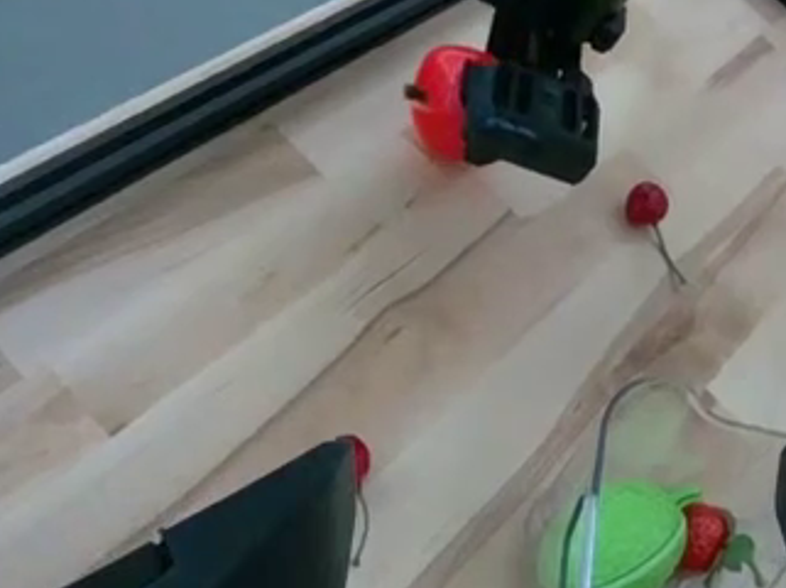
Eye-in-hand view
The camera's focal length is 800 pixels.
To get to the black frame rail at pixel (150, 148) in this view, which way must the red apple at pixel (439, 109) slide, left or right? Left.
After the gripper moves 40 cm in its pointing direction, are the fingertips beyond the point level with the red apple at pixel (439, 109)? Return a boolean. True
